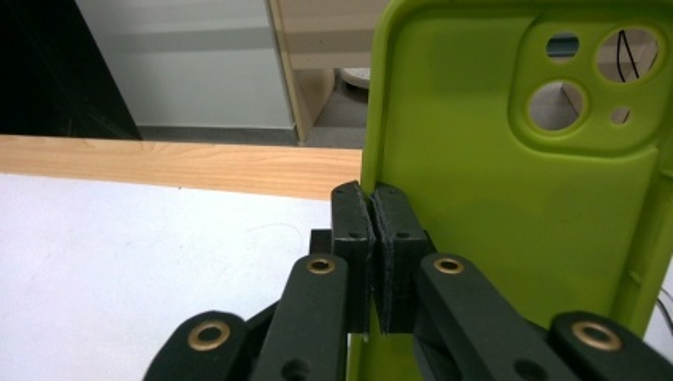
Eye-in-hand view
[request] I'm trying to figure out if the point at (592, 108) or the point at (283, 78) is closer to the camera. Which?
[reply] Going with the point at (592, 108).
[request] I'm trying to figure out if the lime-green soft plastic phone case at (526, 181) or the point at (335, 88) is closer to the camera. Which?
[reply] Going with the lime-green soft plastic phone case at (526, 181).
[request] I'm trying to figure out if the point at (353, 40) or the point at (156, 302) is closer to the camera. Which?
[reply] Going with the point at (156, 302).
